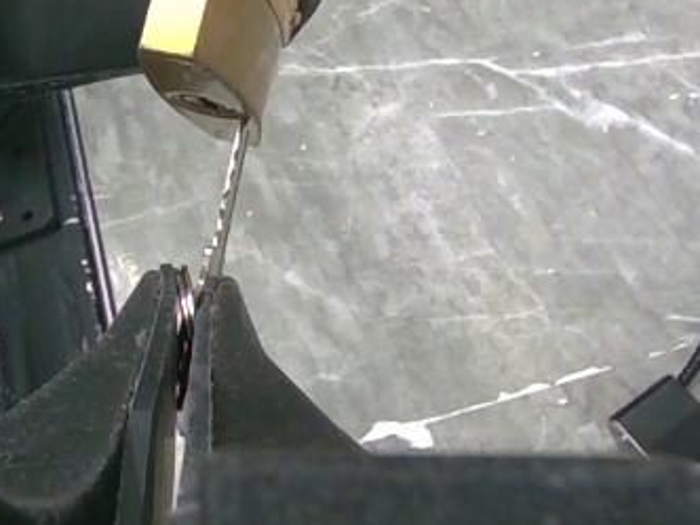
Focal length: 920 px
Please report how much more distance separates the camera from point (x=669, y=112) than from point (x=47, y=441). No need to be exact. 375mm
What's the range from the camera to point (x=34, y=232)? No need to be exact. 479mm
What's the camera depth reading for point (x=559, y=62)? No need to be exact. 467mm
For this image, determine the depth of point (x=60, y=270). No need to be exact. 476mm
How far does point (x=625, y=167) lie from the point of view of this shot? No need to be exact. 449mm
